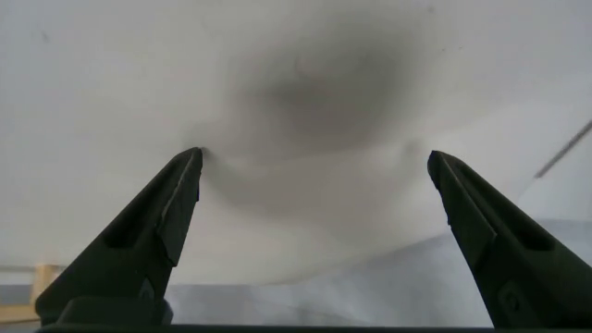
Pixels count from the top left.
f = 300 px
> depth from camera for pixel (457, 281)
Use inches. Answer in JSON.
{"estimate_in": 23.4}
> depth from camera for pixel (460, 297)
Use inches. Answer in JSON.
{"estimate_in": 23.0}
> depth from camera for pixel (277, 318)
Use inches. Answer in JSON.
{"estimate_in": 28.3}
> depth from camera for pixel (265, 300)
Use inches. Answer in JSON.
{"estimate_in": 29.5}
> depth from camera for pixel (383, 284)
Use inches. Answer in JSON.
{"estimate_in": 25.6}
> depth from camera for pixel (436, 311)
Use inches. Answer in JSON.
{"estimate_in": 23.3}
